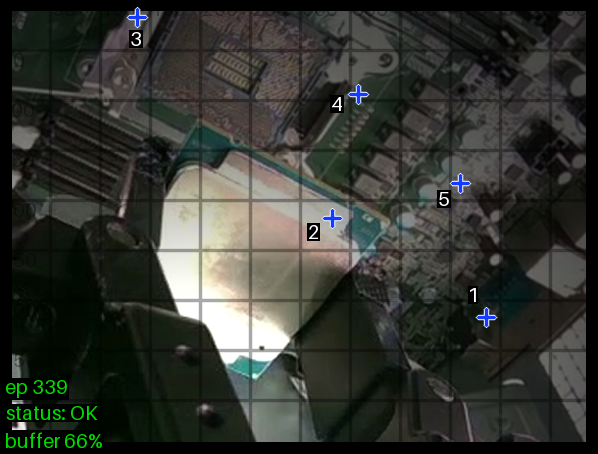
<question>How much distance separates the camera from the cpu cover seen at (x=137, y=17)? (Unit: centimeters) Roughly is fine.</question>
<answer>24 cm.</answer>
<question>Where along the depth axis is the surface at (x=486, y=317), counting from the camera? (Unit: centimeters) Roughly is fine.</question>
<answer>33 cm.</answer>
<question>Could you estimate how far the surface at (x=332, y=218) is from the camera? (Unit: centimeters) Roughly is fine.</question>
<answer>15 cm.</answer>
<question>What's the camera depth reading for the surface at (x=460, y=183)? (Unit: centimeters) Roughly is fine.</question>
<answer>30 cm.</answer>
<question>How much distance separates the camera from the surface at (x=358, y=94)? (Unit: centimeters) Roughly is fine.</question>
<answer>27 cm.</answer>
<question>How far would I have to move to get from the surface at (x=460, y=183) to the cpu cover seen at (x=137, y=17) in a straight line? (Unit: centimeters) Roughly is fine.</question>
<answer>14 cm.</answer>
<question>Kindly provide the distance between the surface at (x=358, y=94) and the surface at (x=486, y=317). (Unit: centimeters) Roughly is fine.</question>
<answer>12 cm.</answer>
